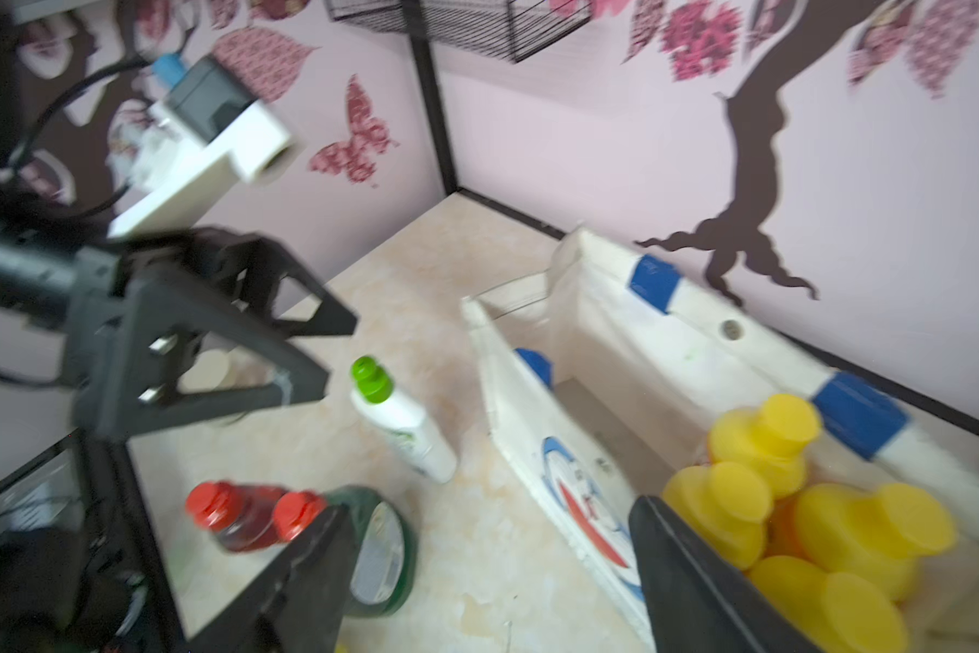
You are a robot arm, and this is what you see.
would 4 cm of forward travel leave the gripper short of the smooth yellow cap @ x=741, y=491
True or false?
True

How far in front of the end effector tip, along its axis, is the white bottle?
~20.2 cm

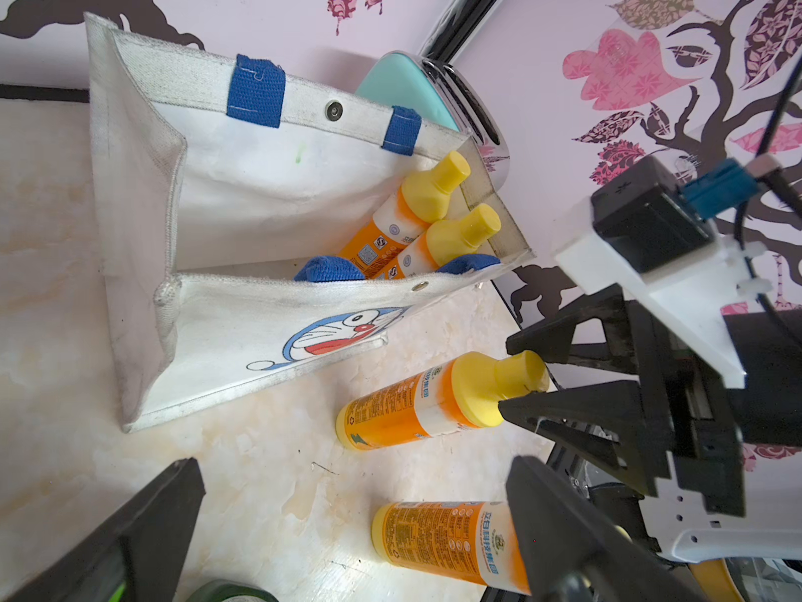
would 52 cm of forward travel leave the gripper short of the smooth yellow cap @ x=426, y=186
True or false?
False

